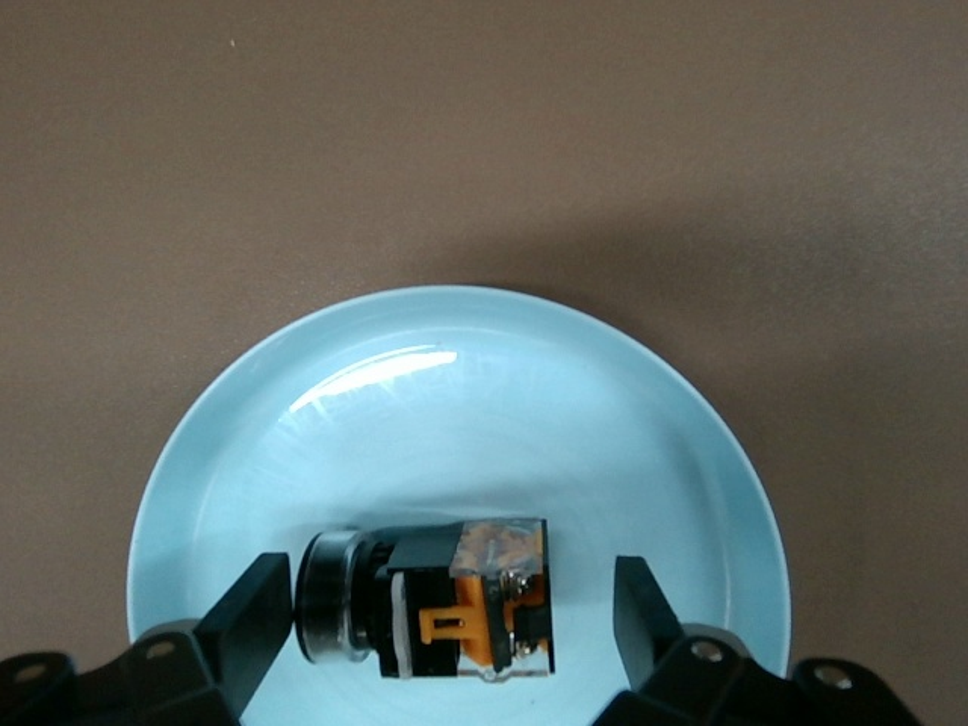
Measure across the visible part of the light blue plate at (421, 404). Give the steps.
Real size ≈ 17.1 cm
Edges: (141, 506), (767, 506)
Size in pixels = 767 − 141 = 626 px
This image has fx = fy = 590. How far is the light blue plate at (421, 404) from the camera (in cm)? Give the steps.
Depth = focal length × real size / size in pixels = 590 × 17.1 / 626 = 16.1 cm
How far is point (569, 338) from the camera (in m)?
0.156
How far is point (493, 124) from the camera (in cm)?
16.7
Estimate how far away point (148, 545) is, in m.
0.165
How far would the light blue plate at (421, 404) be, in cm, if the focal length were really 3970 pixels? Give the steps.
Depth = focal length × real size / size in pixels = 3970 × 17.1 / 626 = 108.4 cm
